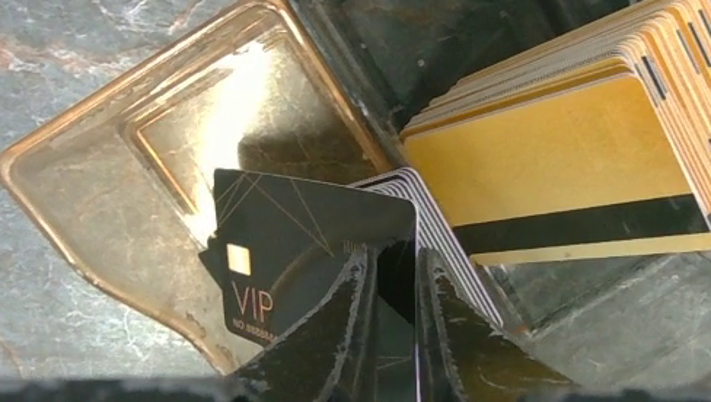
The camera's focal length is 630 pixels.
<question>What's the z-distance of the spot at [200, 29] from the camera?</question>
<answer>20.8 cm</answer>
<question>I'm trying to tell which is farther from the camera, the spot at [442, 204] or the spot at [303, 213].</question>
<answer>the spot at [442, 204]</answer>
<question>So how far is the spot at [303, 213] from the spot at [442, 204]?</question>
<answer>6.3 cm</answer>
